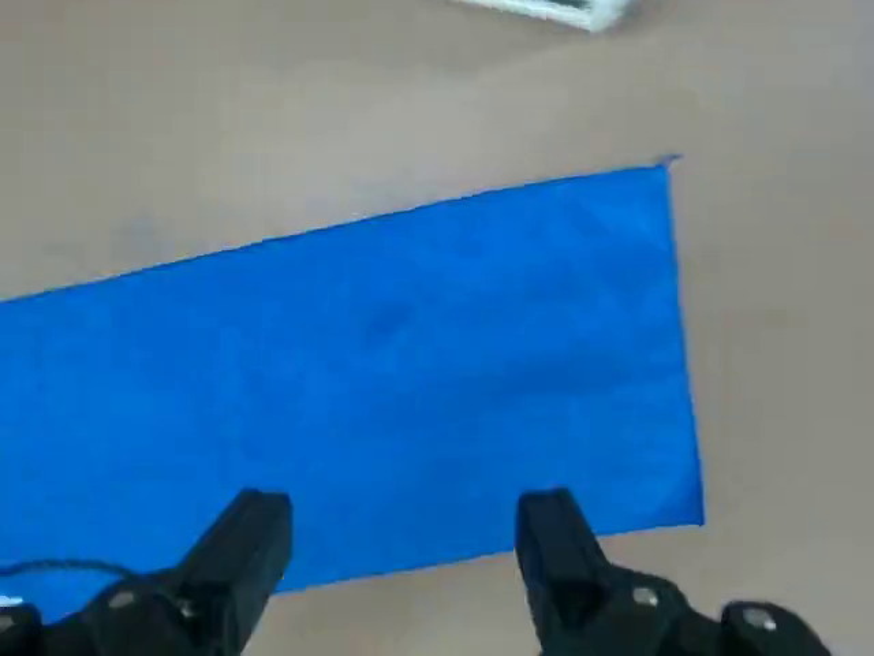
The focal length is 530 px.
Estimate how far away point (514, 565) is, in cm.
53.1
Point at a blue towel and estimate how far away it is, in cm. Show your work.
Position in the image: (404, 369)
Edge pixels: (312, 232), (368, 575)
Size in the image = sqrt((368 - 312)^2 + (575 - 232)^2) = 348 px
True size: about 34.2 cm
Distance from the camera = focal length * true size / size in the image = 530 * 34.2 / 348 = 52.1 cm
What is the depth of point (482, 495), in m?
0.52
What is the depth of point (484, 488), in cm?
51.3
